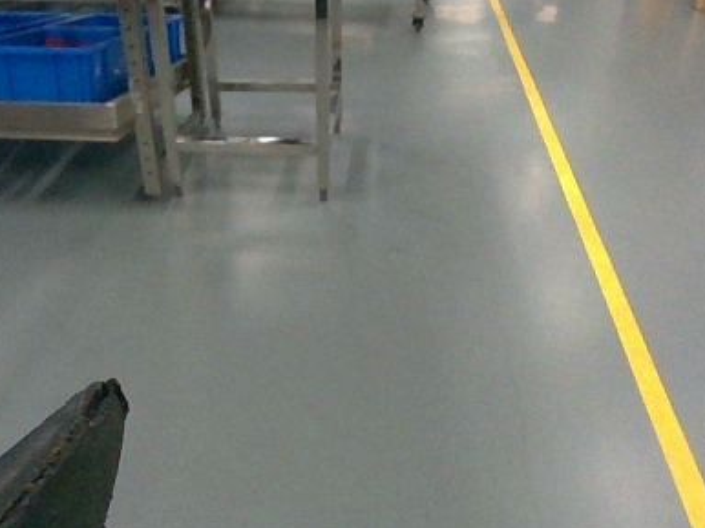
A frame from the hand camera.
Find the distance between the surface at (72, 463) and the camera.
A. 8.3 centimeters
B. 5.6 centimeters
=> A.
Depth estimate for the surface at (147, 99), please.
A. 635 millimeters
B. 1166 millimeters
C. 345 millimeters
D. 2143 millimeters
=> D.
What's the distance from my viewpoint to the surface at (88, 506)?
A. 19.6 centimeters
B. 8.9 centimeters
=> B.
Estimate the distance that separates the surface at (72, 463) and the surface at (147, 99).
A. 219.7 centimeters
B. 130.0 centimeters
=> A.
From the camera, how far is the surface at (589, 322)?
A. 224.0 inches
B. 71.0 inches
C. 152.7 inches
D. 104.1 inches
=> B.
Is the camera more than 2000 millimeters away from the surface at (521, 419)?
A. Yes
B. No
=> B.
